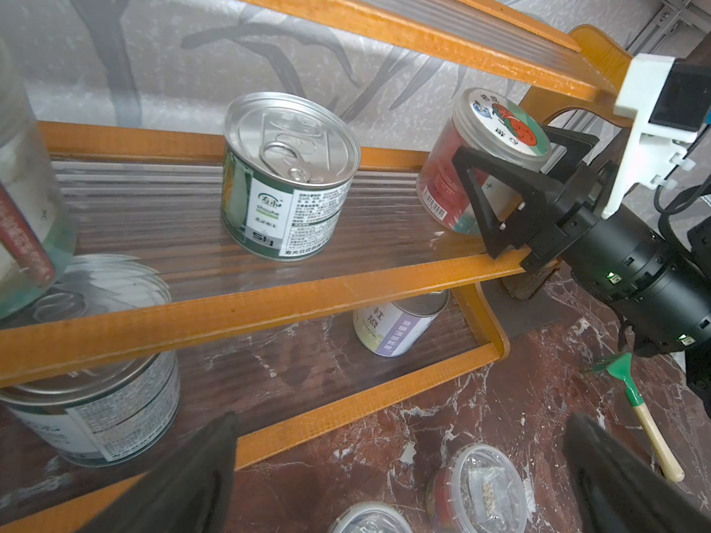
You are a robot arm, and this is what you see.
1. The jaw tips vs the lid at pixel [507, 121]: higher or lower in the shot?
lower
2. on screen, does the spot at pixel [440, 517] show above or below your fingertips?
below
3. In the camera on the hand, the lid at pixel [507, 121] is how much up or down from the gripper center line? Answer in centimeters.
up by 5.0 centimetres
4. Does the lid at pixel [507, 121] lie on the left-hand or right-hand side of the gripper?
right
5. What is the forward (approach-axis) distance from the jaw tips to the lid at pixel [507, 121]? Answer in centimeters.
21.3 centimetres
